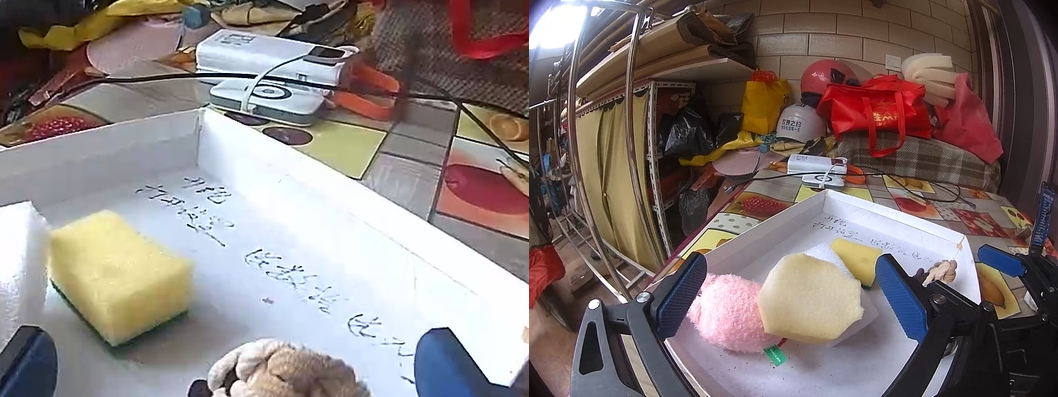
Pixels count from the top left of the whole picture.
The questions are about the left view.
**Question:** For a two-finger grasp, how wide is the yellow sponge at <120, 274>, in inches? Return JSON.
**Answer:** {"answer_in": 1.7}

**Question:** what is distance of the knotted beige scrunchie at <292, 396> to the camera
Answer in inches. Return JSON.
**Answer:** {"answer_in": 5.5}

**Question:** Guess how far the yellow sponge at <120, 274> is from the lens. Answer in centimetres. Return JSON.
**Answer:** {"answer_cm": 19.8}

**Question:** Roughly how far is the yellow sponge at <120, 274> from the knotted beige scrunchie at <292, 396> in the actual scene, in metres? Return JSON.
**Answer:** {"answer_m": 0.088}

